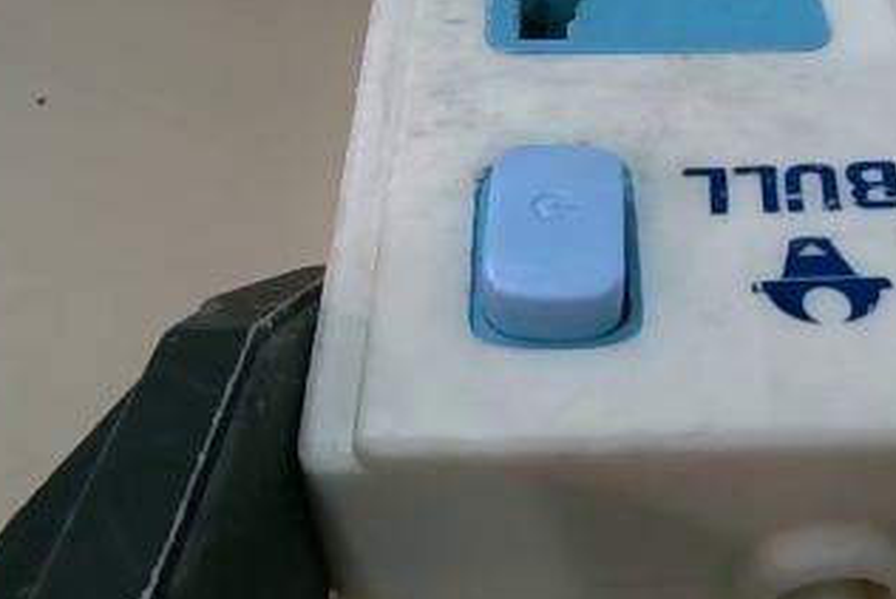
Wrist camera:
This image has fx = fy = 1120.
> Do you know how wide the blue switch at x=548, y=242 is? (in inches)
0.4 inches
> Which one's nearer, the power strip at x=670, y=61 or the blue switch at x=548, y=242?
The blue switch
